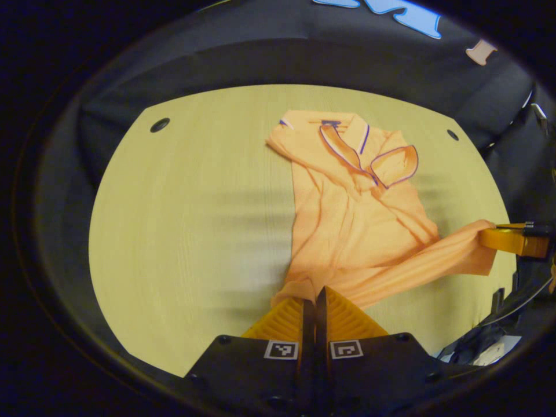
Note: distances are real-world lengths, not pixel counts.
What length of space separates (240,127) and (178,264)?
324 mm

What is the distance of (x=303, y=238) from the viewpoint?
0.25 m

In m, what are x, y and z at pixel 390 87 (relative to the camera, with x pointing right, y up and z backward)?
(0.328, 0.449, -0.387)

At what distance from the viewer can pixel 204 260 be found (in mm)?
252

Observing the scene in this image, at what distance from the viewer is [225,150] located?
337 millimetres

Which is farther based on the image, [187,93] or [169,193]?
[187,93]

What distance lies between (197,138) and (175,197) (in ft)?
0.53

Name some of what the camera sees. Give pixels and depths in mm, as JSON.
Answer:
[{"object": "counter", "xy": [186, 231], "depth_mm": 272}]

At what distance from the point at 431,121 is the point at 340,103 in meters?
0.32

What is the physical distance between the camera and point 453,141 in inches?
13.68

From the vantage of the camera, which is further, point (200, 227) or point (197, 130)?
point (197, 130)

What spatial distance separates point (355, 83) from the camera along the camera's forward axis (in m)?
0.41

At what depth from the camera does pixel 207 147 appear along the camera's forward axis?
34.5 centimetres

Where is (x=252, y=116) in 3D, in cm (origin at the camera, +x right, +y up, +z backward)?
(-6.7, 23.7, -37.7)

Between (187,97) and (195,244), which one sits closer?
(195,244)

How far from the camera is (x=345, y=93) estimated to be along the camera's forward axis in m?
0.41

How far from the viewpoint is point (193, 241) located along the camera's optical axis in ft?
0.87

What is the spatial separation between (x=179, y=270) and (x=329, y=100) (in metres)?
0.53
